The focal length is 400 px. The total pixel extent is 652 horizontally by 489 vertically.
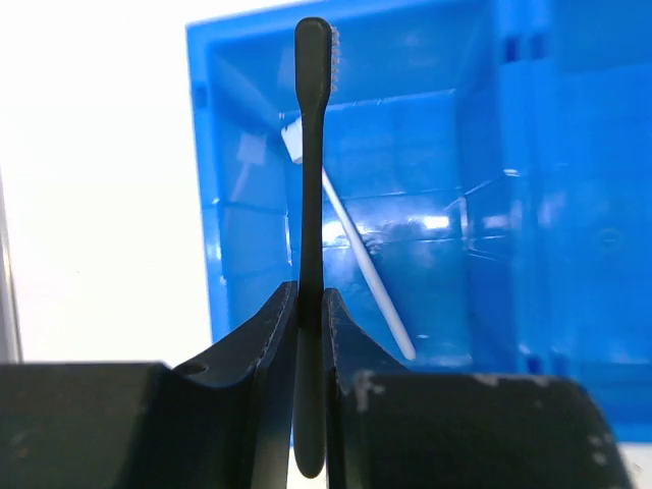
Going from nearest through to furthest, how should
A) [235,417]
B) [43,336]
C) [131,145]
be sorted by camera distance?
[235,417], [131,145], [43,336]

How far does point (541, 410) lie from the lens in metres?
0.031

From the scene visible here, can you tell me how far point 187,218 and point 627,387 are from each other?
329mm

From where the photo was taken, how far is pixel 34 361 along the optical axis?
1.156 feet

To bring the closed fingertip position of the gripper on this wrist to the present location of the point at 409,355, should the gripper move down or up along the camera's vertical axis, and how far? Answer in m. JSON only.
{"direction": "down", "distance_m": 0.056}

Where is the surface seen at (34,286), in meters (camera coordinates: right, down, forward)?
(-0.256, 0.033, 0.349)

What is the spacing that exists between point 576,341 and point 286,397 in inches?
9.19

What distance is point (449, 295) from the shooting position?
0.908 feet

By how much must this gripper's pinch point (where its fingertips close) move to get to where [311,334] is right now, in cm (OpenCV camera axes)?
(0.1, 1.1, -2.0)

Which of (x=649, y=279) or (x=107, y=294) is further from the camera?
(x=107, y=294)

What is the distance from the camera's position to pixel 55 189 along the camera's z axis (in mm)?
341

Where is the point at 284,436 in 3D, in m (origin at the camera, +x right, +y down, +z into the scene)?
(-0.011, 0.051, 0.109)

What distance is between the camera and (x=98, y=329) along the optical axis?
338 mm

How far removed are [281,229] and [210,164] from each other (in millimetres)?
97

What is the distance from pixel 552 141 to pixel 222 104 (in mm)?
154

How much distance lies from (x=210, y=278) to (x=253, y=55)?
0.381ft

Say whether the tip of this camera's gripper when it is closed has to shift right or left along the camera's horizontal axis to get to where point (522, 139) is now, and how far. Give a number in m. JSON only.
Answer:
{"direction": "right", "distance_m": 0.087}

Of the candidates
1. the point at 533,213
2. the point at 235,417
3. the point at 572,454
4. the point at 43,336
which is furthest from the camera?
the point at 43,336

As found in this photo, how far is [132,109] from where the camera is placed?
1.063 feet

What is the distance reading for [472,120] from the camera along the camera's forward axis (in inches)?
8.86

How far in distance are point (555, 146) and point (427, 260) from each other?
129 mm

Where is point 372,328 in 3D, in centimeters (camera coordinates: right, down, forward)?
(3.5, 5.7, 29.0)

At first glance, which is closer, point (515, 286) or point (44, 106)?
point (515, 286)

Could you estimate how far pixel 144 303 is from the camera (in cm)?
32.8

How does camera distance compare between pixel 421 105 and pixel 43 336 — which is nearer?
pixel 421 105

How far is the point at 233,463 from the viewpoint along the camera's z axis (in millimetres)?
61

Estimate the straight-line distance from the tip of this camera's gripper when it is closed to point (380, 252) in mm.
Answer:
144
